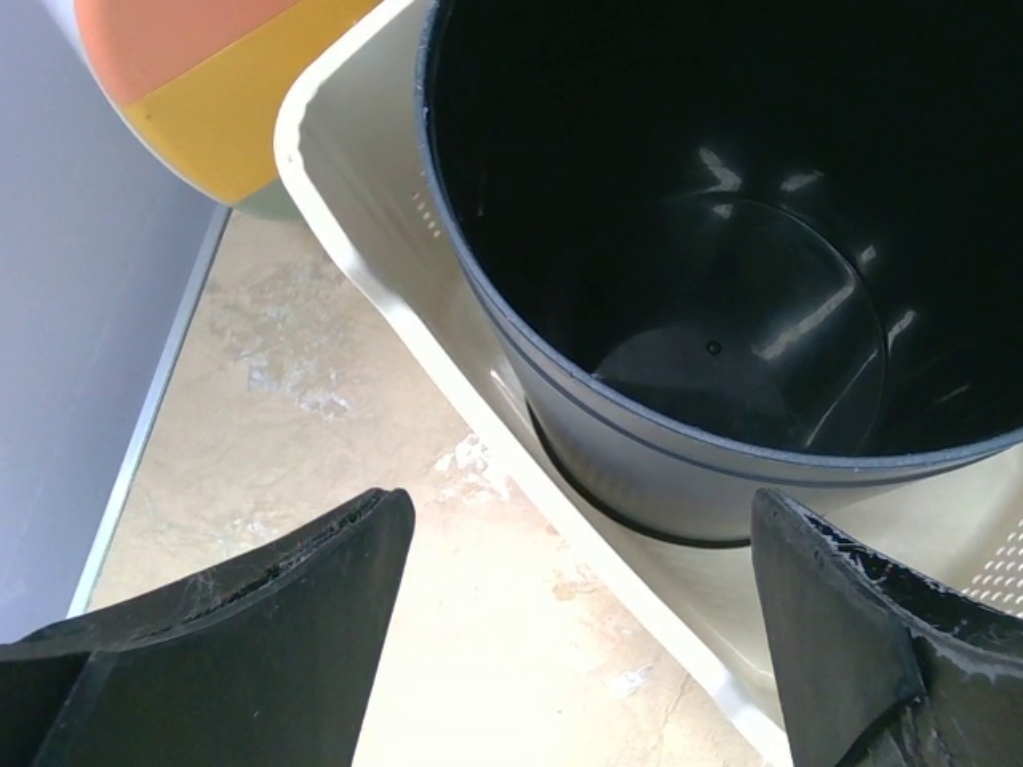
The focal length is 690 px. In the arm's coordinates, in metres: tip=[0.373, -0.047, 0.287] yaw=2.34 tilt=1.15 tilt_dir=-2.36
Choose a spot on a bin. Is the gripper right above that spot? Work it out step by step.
Bin: at (822, 240)
Going straight down, the gripper lands at: (595, 546)
Offset right in the picture ~ 0.135 m
Offset up in the picture ~ 0.197 m
Picture right, in the arm's axes = (cos(yaw), sin(yaw)) = (cos(2.34), sin(2.34)) = (-0.696, 0.718)
Picture up, in the arm's axes = (-sin(yaw), cos(yaw)) = (-0.718, -0.696)
Move = offset right * picture right + offset up * picture up = 0.135 * (-0.696, 0.718) + 0.197 * (-0.718, -0.696) = (-0.235, -0.040) m
Target = tip + move = (0.373, -0.047) + (-0.235, -0.040) = (0.138, -0.087) m
Length of the move = sqrt((-0.235)**2 + (-0.040)**2) = 0.238 m
Lined up (within 0.02 m)? 0.238 >= 0.02, so no
